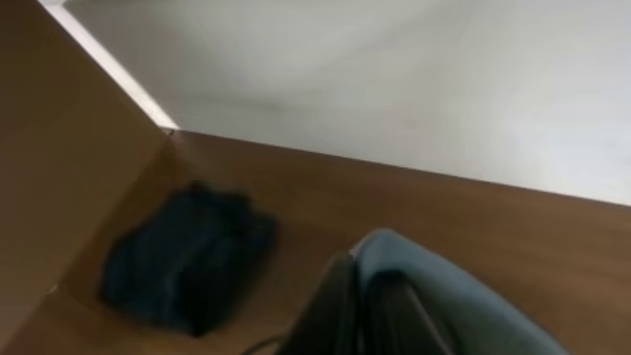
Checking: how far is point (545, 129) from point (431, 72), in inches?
approximately 6 inches

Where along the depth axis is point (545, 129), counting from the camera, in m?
approximately 0.56 metres

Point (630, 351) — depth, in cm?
approximately 50 centimetres

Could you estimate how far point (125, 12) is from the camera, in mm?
approximately 827 millimetres

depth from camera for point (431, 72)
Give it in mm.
approximately 579 millimetres

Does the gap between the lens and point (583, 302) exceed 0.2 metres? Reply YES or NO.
YES

